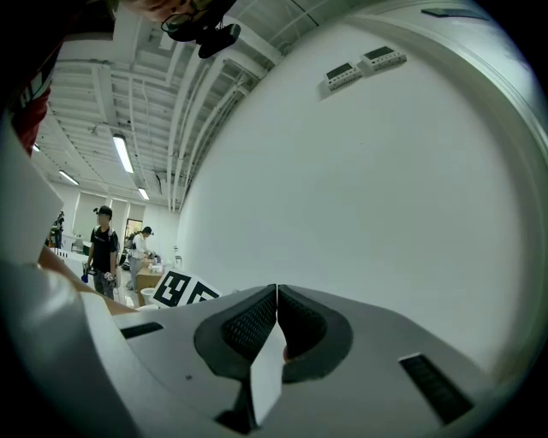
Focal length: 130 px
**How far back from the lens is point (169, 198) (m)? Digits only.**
3.028

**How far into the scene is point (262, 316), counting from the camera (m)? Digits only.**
0.080

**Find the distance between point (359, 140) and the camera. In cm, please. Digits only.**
17.2

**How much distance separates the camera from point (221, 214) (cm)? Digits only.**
57.7

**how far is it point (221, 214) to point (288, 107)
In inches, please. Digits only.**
20.0

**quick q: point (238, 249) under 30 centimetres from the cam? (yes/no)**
No.

